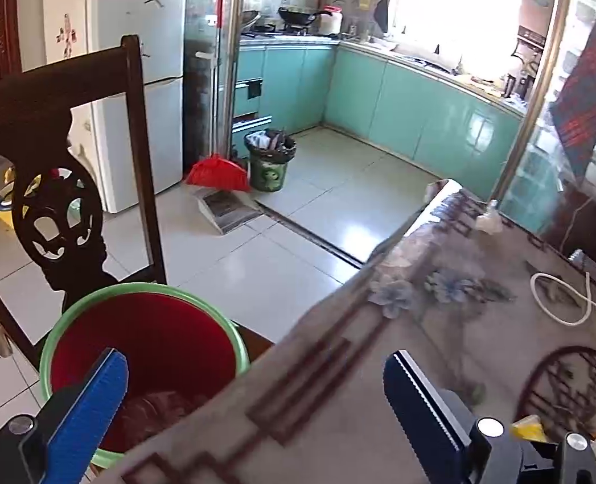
Operator: What distance is point (467, 184) from the camera at?
Robot: About 2.40m.
Operator: Say how much deeper point (201, 273) sits than point (50, 415).
Robot: About 1.31m.
Operator: Range to point (169, 245)?
Robot: About 1.46m.
